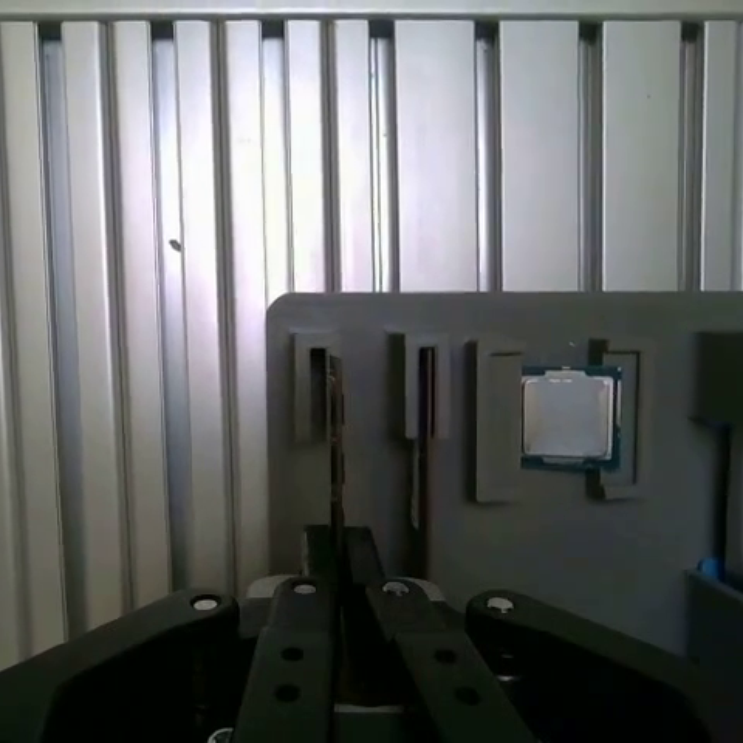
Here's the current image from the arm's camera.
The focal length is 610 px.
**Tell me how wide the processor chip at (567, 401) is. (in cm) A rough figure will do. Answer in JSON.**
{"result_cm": 3}

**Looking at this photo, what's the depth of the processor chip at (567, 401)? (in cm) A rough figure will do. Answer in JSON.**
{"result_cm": 22}

